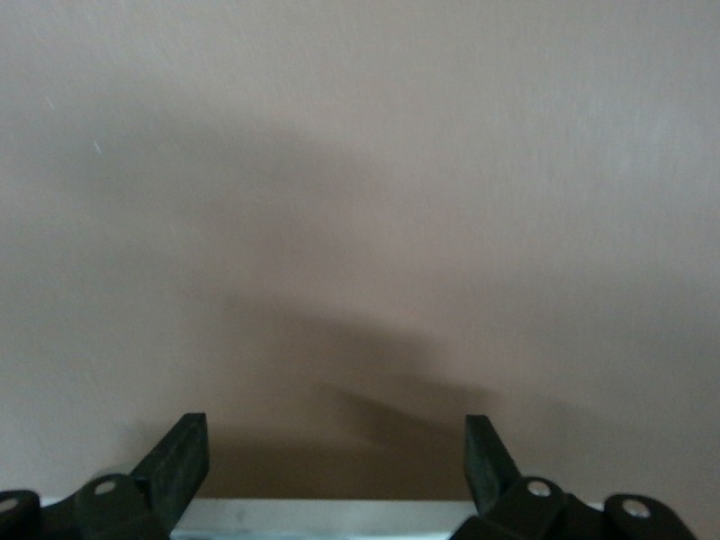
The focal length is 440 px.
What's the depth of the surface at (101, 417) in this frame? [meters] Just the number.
0.222

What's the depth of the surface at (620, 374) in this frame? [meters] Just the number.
0.203

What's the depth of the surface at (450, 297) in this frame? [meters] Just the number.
0.197

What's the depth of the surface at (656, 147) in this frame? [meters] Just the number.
0.175

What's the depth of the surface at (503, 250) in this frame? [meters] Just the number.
0.190

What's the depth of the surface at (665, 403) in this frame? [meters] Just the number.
0.206

